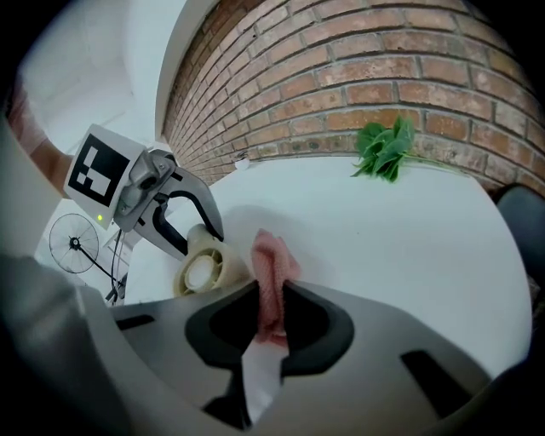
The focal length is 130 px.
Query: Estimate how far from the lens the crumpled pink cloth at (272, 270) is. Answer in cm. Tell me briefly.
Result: It's roughly 9.7 centimeters from the lens.
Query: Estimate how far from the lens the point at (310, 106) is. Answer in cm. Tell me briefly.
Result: It's roughly 27.6 centimeters from the lens.
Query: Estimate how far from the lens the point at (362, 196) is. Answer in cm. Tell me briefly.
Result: It's roughly 17.2 centimeters from the lens.
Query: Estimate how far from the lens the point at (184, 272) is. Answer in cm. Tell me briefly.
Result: It's roughly 12.0 centimeters from the lens.
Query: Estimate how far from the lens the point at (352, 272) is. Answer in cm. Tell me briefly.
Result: It's roughly 10.2 centimeters from the lens.
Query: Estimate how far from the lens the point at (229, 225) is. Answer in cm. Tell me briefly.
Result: It's roughly 22.4 centimeters from the lens.
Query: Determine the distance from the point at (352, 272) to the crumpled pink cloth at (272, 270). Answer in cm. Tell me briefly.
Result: Approximately 7.3 centimeters.
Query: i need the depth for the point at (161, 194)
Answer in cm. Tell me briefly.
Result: The depth is 12.4 centimeters.
